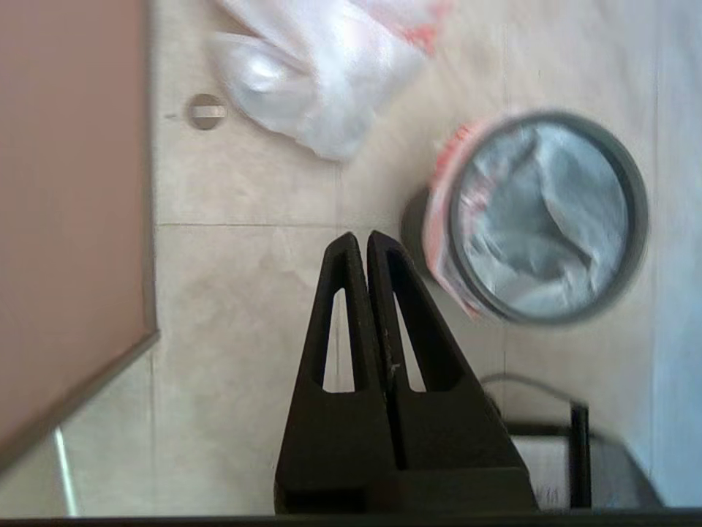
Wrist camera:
- depth gap the point at (128, 402) vs the point at (37, 208): 392 mm
- camera depth of the bin at (638, 212): 587 mm
- farthest of the point at (39, 388) and the full trash bag at (320, 80): the full trash bag at (320, 80)
- depth at the point at (258, 410): 781 mm
- the point at (645, 34) depth (from camera): 918 mm
- further back: the point at (198, 271) or the point at (492, 275): the point at (198, 271)
- 3D distance between the full trash bag at (320, 80) and the point at (39, 388): 500 mm
